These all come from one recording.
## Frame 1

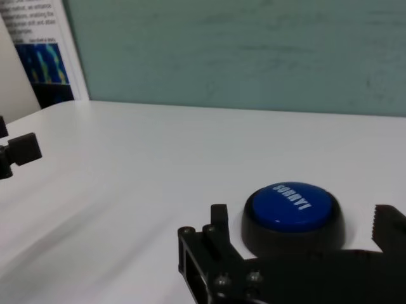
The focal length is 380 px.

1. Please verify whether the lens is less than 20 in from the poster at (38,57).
nope
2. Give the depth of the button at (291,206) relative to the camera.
roughly 12.0 in
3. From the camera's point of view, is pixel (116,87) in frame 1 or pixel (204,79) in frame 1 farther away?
pixel (116,87) in frame 1
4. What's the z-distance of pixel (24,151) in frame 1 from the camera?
roughly 10.5 in
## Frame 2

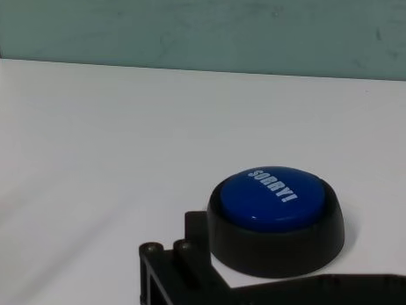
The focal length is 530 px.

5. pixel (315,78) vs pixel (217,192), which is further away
pixel (315,78)
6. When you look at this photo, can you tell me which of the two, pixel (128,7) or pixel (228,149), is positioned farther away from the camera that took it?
pixel (128,7)
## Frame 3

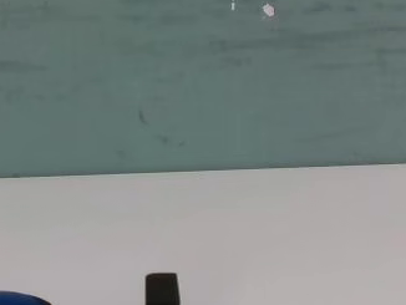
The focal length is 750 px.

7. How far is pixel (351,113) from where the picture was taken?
roughly 23.7 in
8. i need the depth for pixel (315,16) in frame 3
roughly 22.9 in
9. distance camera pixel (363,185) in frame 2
roughly 16.0 in
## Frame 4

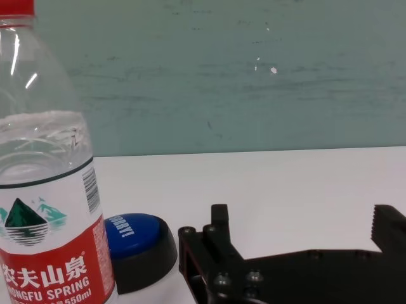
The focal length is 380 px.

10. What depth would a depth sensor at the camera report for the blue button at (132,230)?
roughly 12.6 in
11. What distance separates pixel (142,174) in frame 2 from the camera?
roughly 17.6 in
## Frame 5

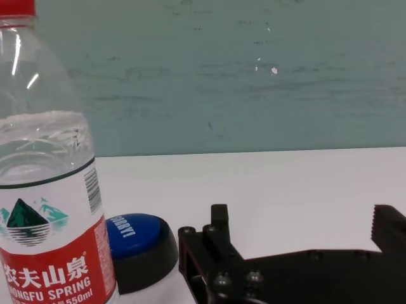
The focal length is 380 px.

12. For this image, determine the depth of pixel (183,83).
roughly 23.9 in
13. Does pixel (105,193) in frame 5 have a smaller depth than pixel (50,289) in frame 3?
nope
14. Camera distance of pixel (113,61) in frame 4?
roughly 24.2 in
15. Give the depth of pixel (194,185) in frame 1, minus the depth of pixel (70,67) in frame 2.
-12.1 in
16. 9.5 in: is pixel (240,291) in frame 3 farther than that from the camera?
yep
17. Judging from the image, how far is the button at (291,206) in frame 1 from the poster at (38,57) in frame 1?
roughly 28.8 in
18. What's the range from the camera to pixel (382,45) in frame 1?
roughly 20.4 in
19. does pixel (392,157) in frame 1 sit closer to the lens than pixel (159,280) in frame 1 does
nope
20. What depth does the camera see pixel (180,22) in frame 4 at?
roughly 22.7 in
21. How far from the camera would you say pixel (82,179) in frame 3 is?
roughly 24.8 in
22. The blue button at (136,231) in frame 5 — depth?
roughly 12.6 in
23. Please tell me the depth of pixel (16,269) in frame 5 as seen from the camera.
roughly 8.4 in
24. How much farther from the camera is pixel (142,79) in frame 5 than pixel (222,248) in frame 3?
5.3 in
